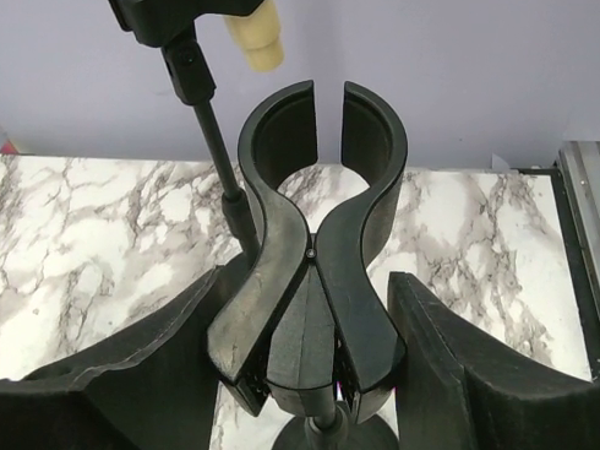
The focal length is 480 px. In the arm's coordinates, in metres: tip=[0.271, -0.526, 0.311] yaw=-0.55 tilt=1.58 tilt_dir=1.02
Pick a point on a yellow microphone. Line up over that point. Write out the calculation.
Yellow microphone: pixel (254, 32)
Going straight down, the gripper lands at: (314, 285)
Error right in the picture ≈ -0.042 m
Error up in the picture ≈ 0.184 m
Picture right, in the arm's axes = (cos(yaw), sin(yaw)) = (cos(-0.55), sin(-0.55)) = (0.853, -0.523)
Picture up, in the arm's axes = (-sin(yaw), cos(yaw)) = (0.523, 0.853)
Move = error right × picture right + error up × picture up = -0.042 × (0.853, -0.523) + 0.184 × (0.523, 0.853) = (0.060, 0.179) m
Goal = tip + move = (0.271, -0.526) + (0.060, 0.179) = (0.331, -0.347) m
Distance to move = √(0.060² + 0.179²) = 0.189 m
Lined up already (within 0.02 m)? 0.189 ≥ 0.02, so no
